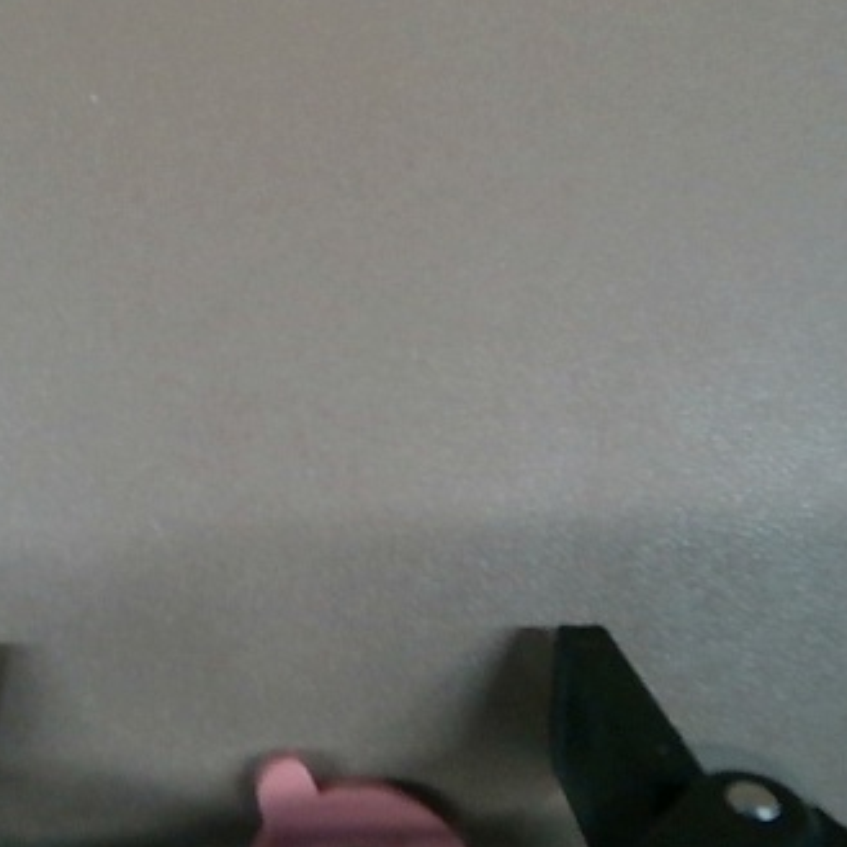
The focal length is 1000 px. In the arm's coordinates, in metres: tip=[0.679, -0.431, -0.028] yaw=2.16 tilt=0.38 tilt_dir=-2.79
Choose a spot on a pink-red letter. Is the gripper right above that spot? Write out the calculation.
Pink-red letter: pixel (359, 843)
Where the gripper would land: (264, 669)
Gap right in the image ≈ 0.012 m
Gap up in the image ≈ -0.020 m
Image right, in the arm's axes = (cos(yaw), sin(yaw)) = (cos(2.16), sin(2.16)) = (-0.556, 0.831)
Image up, in the arm's axes = (-sin(yaw), cos(yaw)) = (-0.831, -0.556)
Move = gap right × image right + gap up × image up = 0.012 × (-0.556, 0.831) + (-0.020) × (-0.831, -0.556) = (0.010, 0.021) m
New position = tip + move = (0.679, -0.431) + (0.010, 0.021) = (0.689, -0.410) m
Length of the move = √(0.010² + 0.021²) = 0.023 m
Lined up (within 0.02 m)? 0.023 ≥ 0.02, so no
